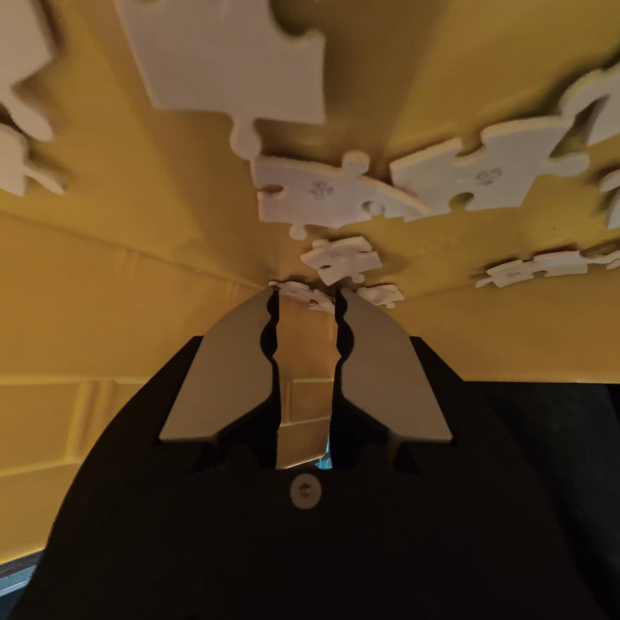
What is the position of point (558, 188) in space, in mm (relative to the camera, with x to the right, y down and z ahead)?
(62, -31, 65)

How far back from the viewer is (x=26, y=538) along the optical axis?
7.7 cm

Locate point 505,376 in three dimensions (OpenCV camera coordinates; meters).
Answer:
(0.094, 0.032, 0.126)

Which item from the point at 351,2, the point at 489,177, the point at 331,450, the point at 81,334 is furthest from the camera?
the point at 331,450

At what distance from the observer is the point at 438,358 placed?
84 millimetres

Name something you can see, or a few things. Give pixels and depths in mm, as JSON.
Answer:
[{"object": "yellow bin", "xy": [100, 302], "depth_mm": 94}]

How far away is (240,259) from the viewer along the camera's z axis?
0.108 meters

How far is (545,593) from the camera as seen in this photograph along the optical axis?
38mm

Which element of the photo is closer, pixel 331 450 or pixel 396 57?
pixel 396 57

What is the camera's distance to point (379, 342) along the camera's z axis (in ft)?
0.297

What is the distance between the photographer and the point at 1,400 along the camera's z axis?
76 mm

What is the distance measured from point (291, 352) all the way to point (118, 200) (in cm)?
11.5

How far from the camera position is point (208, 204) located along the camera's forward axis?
72 millimetres

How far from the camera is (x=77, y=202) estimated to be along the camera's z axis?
0.073 m

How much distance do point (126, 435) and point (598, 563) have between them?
29.0 centimetres

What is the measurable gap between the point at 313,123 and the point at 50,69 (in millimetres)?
42

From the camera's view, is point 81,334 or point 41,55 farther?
point 81,334

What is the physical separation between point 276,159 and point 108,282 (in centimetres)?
8.2
